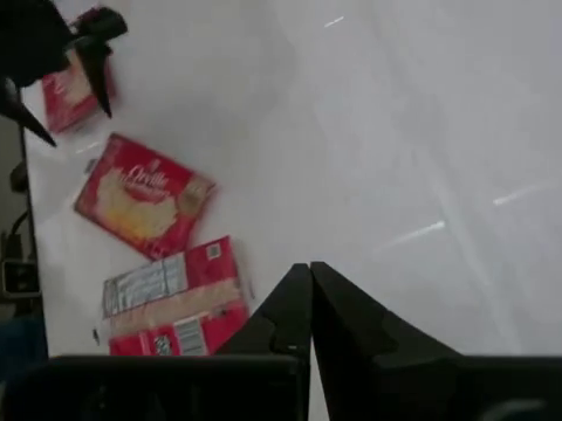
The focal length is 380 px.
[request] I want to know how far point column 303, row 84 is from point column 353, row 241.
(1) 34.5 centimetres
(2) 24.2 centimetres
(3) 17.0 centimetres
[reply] 3
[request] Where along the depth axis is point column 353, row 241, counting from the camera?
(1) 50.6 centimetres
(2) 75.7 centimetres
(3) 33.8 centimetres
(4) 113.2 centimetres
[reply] 3
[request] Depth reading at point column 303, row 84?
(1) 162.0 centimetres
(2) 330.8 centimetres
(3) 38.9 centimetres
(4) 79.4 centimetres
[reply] 3
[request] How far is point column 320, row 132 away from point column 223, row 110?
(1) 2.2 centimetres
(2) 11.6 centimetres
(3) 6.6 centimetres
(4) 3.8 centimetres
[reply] 2
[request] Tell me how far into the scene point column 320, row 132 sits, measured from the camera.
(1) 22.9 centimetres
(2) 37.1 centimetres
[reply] 2
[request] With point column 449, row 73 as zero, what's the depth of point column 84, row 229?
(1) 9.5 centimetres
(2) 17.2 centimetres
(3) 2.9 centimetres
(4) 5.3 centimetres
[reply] 1
